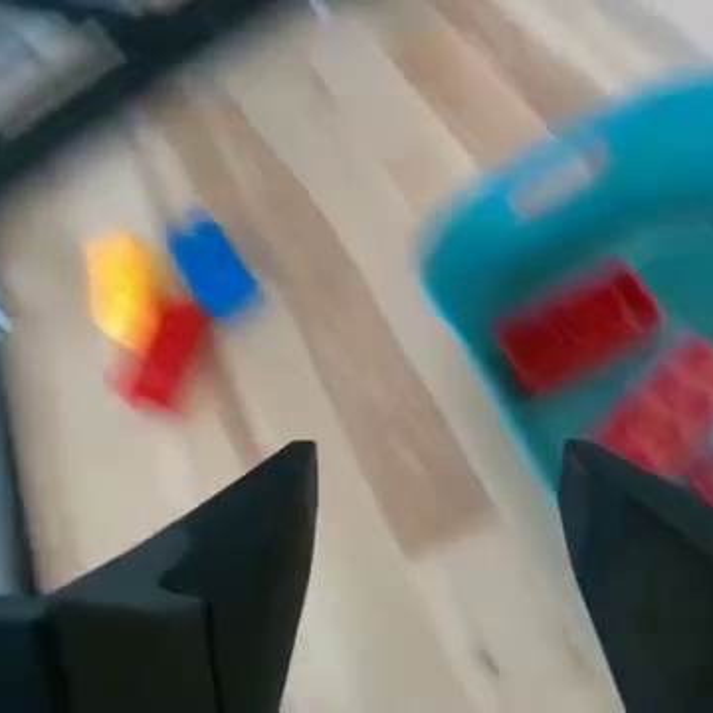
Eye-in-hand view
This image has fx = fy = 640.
Which side of the blue block at 220,280, right or left as the camera sees it, would you poke so that it slides closer to the red block at 563,335? Return JSON. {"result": "left"}
If the image's left-right axis were kept as is, which side of the blue block at 220,280 would the red block at 563,335 be on: left or right? Return JSON. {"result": "right"}
